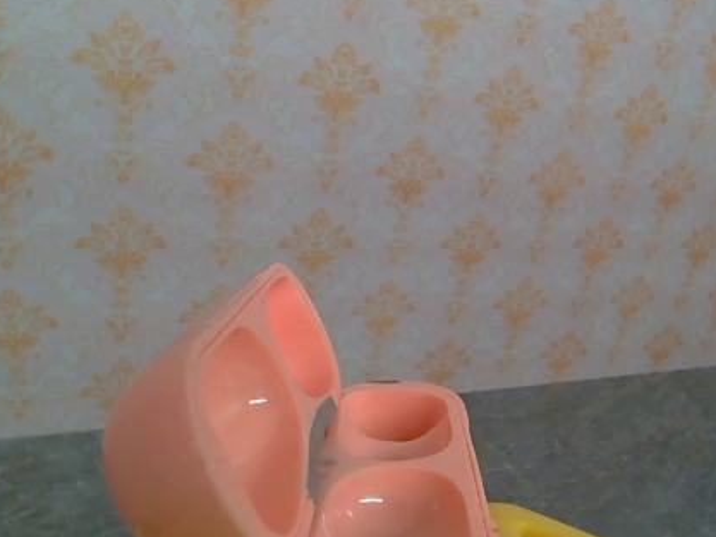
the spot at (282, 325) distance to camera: 0.09m
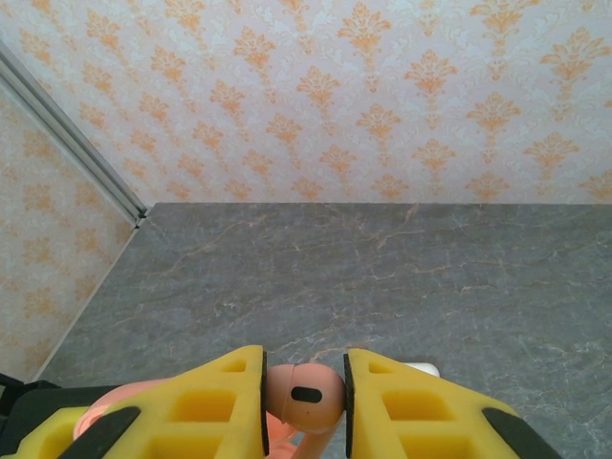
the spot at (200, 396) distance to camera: 0.07m
